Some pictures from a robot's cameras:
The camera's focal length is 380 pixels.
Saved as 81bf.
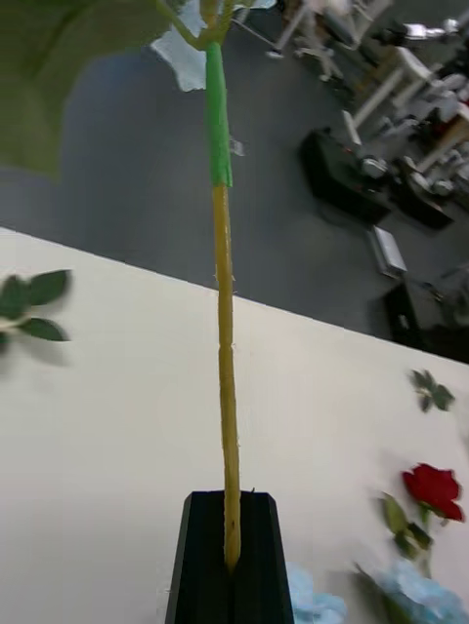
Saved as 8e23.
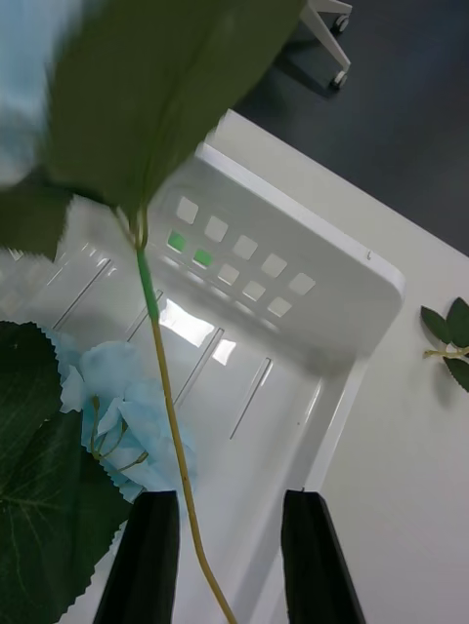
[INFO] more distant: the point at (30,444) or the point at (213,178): the point at (213,178)
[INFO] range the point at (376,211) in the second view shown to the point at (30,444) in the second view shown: 0.4m
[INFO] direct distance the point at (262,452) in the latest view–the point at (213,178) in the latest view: 0.2m
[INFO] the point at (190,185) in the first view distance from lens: 2.1m
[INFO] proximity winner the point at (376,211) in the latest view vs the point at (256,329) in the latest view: the point at (256,329) in the latest view
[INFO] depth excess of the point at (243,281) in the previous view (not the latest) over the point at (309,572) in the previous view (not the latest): 1.4m
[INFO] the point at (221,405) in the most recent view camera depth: 0.3m
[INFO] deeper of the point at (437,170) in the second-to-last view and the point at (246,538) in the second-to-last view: the point at (437,170) in the second-to-last view
